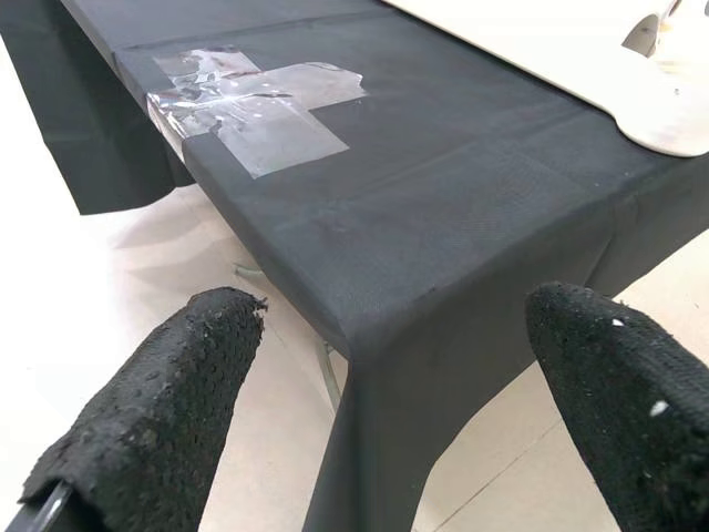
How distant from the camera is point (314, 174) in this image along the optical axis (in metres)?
0.264

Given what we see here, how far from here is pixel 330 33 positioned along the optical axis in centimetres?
41.0

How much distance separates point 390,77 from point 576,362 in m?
0.319

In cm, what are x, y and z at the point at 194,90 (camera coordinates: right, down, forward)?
(-12.1, -13.1, 33.1)

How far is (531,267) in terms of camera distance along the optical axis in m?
0.231

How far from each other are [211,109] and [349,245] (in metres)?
0.167

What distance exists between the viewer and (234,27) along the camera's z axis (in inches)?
16.29

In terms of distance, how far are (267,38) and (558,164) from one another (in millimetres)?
280

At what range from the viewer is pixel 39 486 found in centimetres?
5.2

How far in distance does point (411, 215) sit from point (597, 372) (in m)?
0.170

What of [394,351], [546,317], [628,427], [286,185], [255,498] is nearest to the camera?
[628,427]

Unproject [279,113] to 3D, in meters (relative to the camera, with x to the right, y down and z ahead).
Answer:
(-0.054, -0.107, 0.312)

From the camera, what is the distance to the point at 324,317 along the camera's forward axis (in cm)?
19.6

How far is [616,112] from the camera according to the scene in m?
0.293

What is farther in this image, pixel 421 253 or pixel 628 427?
pixel 421 253

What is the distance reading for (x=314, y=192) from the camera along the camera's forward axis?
0.252 meters

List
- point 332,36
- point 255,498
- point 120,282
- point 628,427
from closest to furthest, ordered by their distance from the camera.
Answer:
1. point 628,427
2. point 332,36
3. point 255,498
4. point 120,282

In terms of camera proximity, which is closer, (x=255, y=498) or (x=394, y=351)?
(x=394, y=351)

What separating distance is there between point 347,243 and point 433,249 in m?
0.043

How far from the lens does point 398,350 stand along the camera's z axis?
19.9cm

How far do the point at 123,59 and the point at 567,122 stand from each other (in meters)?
0.344

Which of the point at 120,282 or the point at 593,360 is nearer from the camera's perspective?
the point at 593,360

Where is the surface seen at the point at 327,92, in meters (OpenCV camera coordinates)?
(-0.022, -0.130, 0.334)
